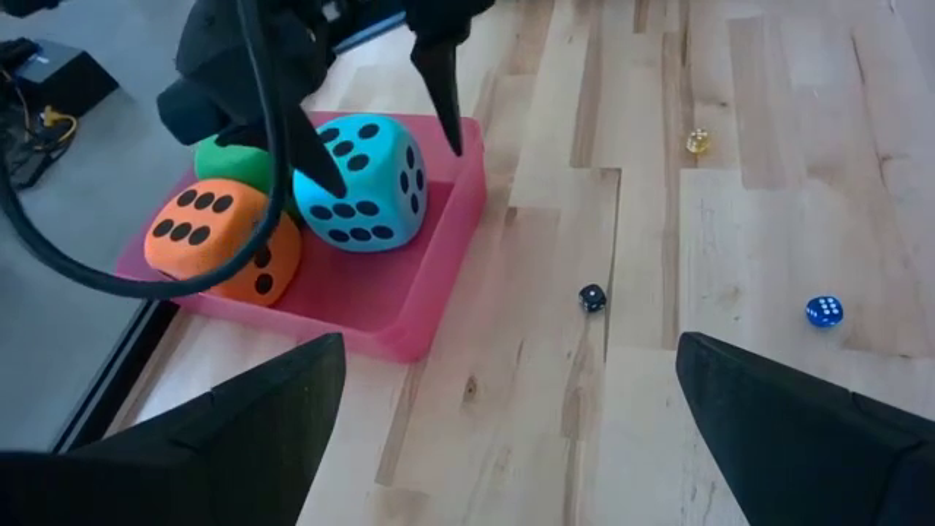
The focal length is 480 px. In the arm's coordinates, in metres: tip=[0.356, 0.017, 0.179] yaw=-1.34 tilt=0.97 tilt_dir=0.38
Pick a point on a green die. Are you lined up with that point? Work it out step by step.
Green die: at (233, 158)
Going straight down, the gripper lands at: (567, 491)
Error right in the image: about -0.228 m
Error up in the image: about 0.236 m
Image right, in the arm's axes = (cos(yaw), sin(yaw)) = (cos(-1.34), sin(-1.34)) = (0.229, -0.973)
Image up, in the arm's axes = (-sin(yaw), cos(yaw)) = (0.973, 0.229)
Move = error right * image right + error up * image up = -0.228 * (0.229, -0.973) + 0.236 * (0.973, 0.229) = (0.177, 0.276) m
New position = tip + move = (0.356, 0.017) + (0.177, 0.276) = (0.533, 0.293) m
Length of the move = sqrt(0.177^2 + 0.276^2) = 0.328 m
Lined up (within 0.02 m)? 0.328 >= 0.02, so no
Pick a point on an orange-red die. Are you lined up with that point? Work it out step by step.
Orange-red die: at (227, 240)
Going straight down, the gripper lands at: (567, 491)
Error right in the image: about -0.213 m
Error up in the image: about 0.157 m
Image right, in the arm's axes = (cos(yaw), sin(yaw)) = (cos(-1.34), sin(-1.34)) = (0.229, -0.973)
Image up, in the arm's axes = (-sin(yaw), cos(yaw)) = (0.973, 0.229)
Move = error right * image right + error up * image up = -0.213 * (0.229, -0.973) + 0.157 * (0.973, 0.229) = (0.104, 0.243) m
New position = tip + move = (0.356, 0.017) + (0.104, 0.243) = (0.460, 0.260) m
Length of the move = sqrt(0.104^2 + 0.243^2) = 0.264 m
Lined up (within 0.02 m)? 0.264 >= 0.02, so no
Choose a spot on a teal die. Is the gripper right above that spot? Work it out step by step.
Teal die: at (365, 184)
Going straight down, the gripper lands at: (567, 491)
Error right in the image: about -0.111 m
Error up in the image: about 0.186 m
Image right, in the arm's axes = (cos(yaw), sin(yaw)) = (cos(-1.34), sin(-1.34)) = (0.229, -0.973)
Image up, in the arm's axes = (-sin(yaw), cos(yaw)) = (0.973, 0.229)
Move = error right * image right + error up * image up = -0.111 * (0.229, -0.973) + 0.186 * (0.973, 0.229) = (0.156, 0.151) m
New position = tip + move = (0.356, 0.017) + (0.156, 0.151) = (0.512, 0.168) m
Length of the move = sqrt(0.156^2 + 0.151^2) = 0.217 m
Lined up (within 0.02 m)? 0.217 >= 0.02, so no
